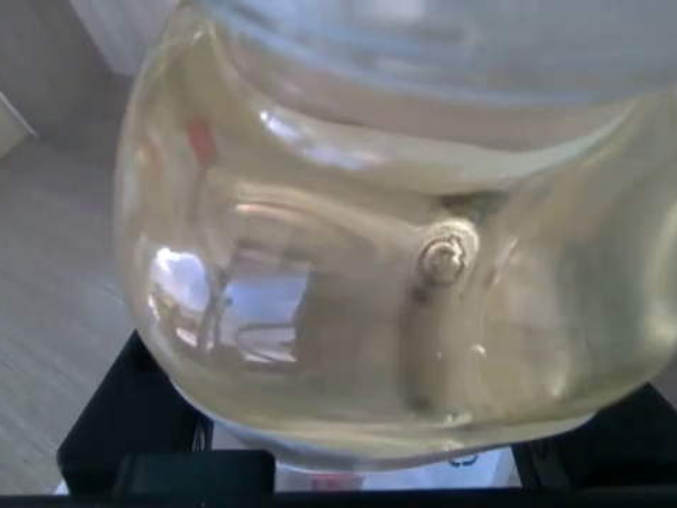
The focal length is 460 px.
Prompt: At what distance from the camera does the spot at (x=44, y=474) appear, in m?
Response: Maybe 0.297m.

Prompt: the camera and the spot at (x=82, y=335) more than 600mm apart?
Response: Nope.

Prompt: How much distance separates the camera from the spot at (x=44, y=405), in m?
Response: Roughly 0.330m.

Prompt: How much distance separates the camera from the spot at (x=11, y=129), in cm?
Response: Depth: 54.2cm.

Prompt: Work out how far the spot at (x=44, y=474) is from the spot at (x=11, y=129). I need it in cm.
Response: Close to 45.0cm.

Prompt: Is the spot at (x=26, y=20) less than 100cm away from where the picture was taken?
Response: Yep.

